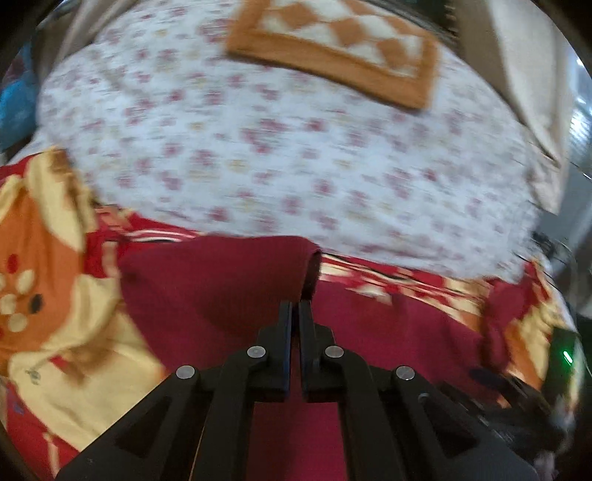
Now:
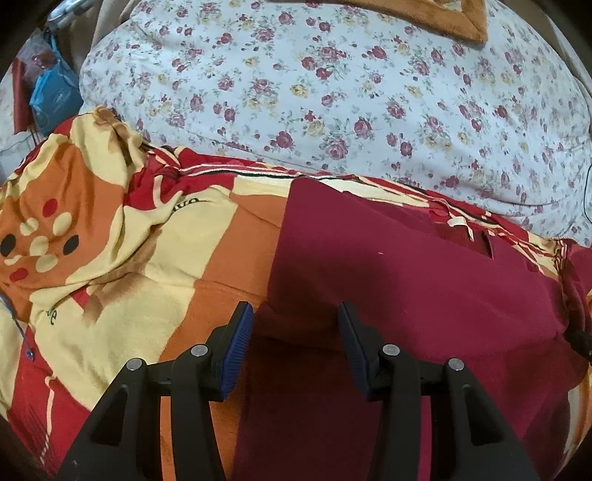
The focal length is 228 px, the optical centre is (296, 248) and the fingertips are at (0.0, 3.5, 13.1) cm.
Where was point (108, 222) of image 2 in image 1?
[69, 286]
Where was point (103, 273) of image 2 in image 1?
[77, 343]
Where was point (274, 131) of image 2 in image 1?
[212, 205]
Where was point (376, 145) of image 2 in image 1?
[301, 220]
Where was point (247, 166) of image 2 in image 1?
[186, 235]
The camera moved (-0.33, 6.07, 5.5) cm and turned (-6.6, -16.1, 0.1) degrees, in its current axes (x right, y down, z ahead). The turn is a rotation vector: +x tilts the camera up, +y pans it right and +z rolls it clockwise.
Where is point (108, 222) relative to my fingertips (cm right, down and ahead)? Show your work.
In image 1: (69, 286)
Lens distortion: too large to triangulate
Depth ≈ 21.0 cm
Right of the camera ≈ -23.3 cm
Down from the camera ≈ -3.2 cm
From the fingertips = (right, down, depth) − fingertips = (-23.3, -3.2, 21.0) − (0.0, 3.5, 13.1) = (-23.3, -6.7, 7.9) cm
If I closed now, would that point be between the fingertips? no
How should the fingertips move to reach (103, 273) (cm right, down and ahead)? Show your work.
In image 1: (77, 343)
Lens distortion: too large to triangulate
Depth ≈ 16.5 cm
Right of the camera ≈ -19.2 cm
Down from the camera ≈ 2.5 cm
From the fingertips = (right, down, depth) − fingertips = (-19.2, 2.5, 16.5) − (0.0, 3.5, 13.1) = (-19.2, -1.0, 3.4) cm
If I closed now, would that point be between the fingertips? no
